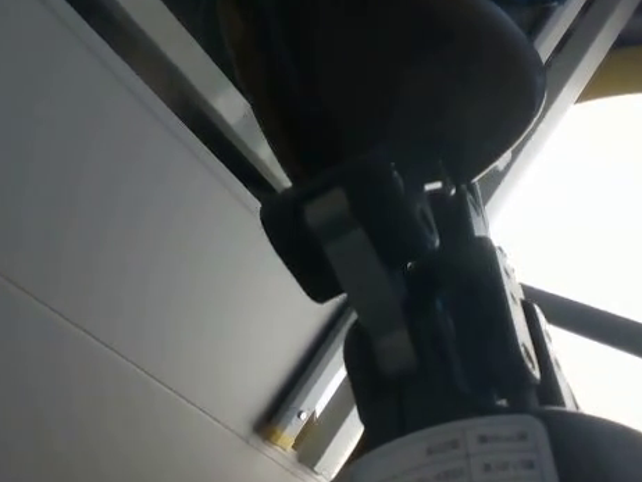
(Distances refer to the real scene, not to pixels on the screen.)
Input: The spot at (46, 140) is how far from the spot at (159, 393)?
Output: 1.9 ft
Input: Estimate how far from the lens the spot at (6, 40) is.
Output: 4.2 ft
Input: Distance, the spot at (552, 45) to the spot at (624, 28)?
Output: 1.3 ft
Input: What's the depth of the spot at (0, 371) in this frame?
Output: 4.8 ft
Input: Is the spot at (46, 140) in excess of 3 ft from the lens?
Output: Yes
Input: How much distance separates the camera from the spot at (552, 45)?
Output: 7.7 ft
